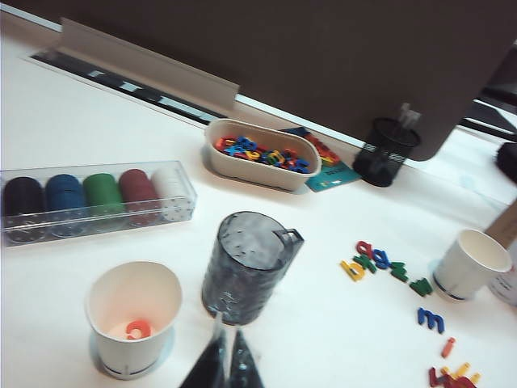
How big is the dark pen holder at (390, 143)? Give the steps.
True size ≈ 11.9 cm
Edge pixels: (366, 181), (400, 126)
Apparent size = √((400 − 366)² + (181 − 126)²) = 65 px
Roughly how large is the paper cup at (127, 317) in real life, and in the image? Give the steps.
True size ≈ 9.6 cm
Edge pixels: (105, 369), (151, 262)
Apparent size = √((151 − 105)² + (369 − 262)²) = 116 px
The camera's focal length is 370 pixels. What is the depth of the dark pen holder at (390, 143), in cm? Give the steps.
Depth = focal length × true size / apparent size = 370 × 11.9 / 65 = 67.7 cm
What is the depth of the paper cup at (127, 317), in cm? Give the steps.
Depth = focal length × true size / apparent size = 370 × 9.6 / 116 = 30.6 cm
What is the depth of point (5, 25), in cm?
74.2
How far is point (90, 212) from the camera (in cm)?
40.0
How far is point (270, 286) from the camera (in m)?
0.36
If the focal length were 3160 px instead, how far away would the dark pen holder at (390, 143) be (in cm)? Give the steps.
Depth = focal length × true size / apparent size = 3160 × 11.9 / 65 = 578.5 cm
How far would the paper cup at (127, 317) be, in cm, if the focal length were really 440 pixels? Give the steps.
Depth = focal length × true size / apparent size = 440 × 9.6 / 116 = 36.4 cm
